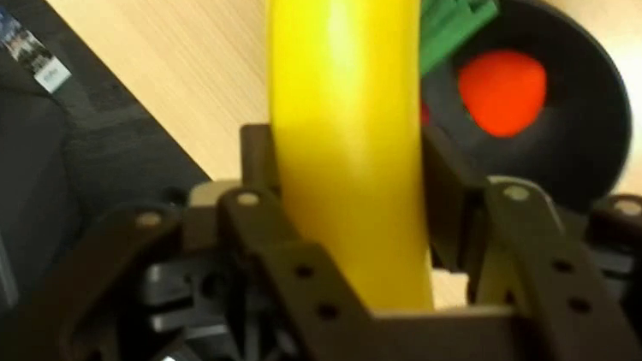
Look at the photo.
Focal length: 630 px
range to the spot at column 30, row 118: 1367mm.
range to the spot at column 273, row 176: 146mm.
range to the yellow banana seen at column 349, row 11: 139mm.
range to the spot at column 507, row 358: 90mm.
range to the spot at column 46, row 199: 1388mm.
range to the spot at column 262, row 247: 102mm.
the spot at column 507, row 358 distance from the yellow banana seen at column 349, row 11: 81mm.
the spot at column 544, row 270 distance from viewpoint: 99mm.
